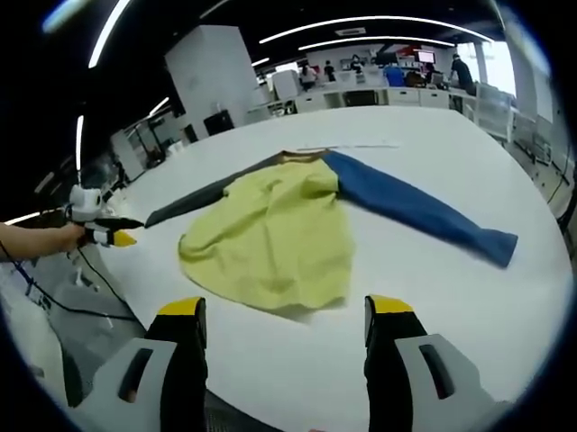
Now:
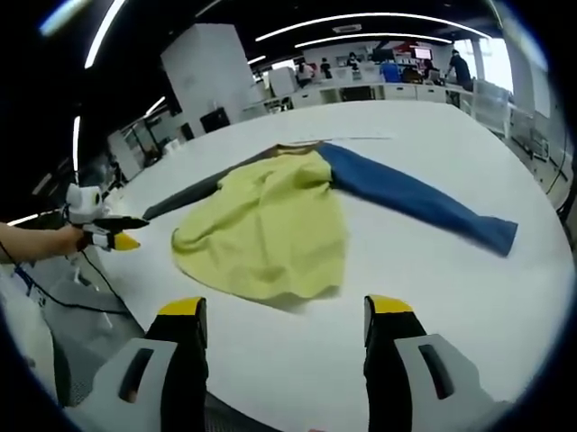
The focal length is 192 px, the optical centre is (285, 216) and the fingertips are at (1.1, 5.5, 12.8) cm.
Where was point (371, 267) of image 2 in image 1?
[376, 279]
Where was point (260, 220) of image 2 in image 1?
[267, 230]
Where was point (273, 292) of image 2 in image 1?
[282, 303]
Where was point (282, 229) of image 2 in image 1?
[290, 239]
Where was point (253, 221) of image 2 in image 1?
[261, 231]
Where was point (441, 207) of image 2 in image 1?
[445, 219]
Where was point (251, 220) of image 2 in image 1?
[258, 229]
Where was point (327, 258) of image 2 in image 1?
[333, 269]
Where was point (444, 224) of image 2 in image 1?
[448, 237]
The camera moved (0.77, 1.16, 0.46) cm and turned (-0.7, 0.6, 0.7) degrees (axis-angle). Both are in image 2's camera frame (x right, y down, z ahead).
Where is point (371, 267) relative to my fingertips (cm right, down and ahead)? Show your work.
Same point in image 1: (376, 279)
Lens distortion: too large to triangulate
Estimated depth: about 18.5 cm
Right of the camera: about 9.3 cm
Down from the camera: about 5.5 cm
Offset = (right, down, depth) - fingertips = (9.3, 5.5, 18.5) - (1.1, 5.5, 12.8) = (8.2, 0.0, 5.7) cm
Between the fingers? no
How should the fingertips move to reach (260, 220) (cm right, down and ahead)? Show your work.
Same point in image 1: (267, 230)
Lens distortion: small
Corrected for the turn = (267, 230) rotated by (0.7, -0.6, -0.7) degrees = (265, 228)
Shift in y = 228 - 220 = 8 px, too small to triangulate
Estimated depth: about 27.9 cm
Right of the camera = (x - centre x) * depth / focal length = (260 - 285) * 27.9 / 192 = -3.6 cm
Down from the camera = (y - centre y) * depth / focal length = (220 - 216) * 27.9 / 192 = 0.6 cm
Offset = (right, down, depth) - fingertips = (-3.6, 0.6, 27.9) - (1.1, 5.5, 12.8) = (-4.7, -4.9, 15.1) cm
Between the fingers? no
